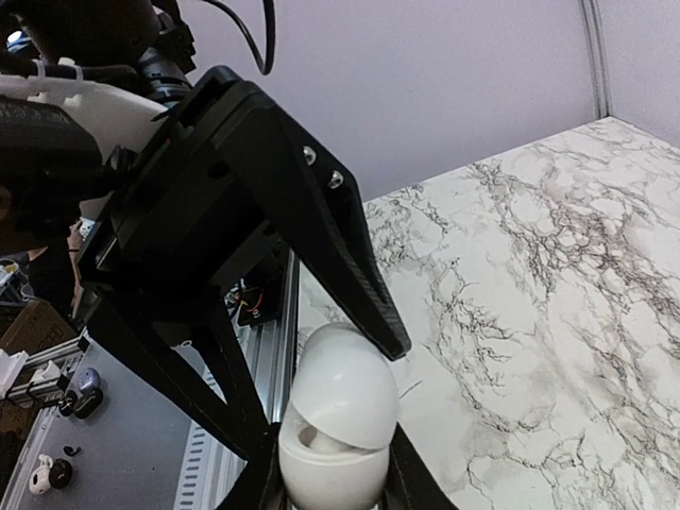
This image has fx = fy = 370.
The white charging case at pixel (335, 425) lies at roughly 6.3 cm from the camera.
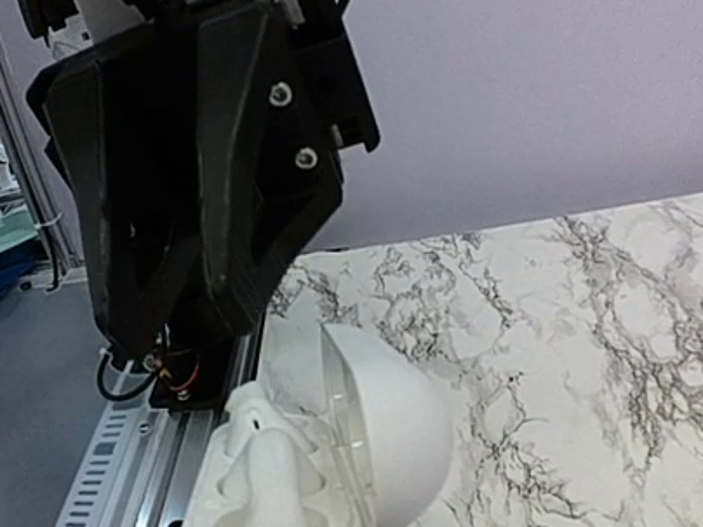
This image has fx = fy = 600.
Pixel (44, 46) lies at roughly 62.2 cm from the camera.
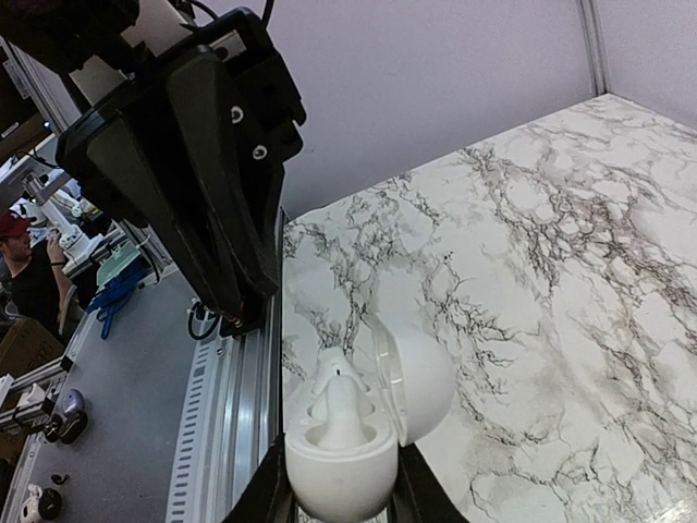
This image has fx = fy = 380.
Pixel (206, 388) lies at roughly 42.6 cm from the camera.
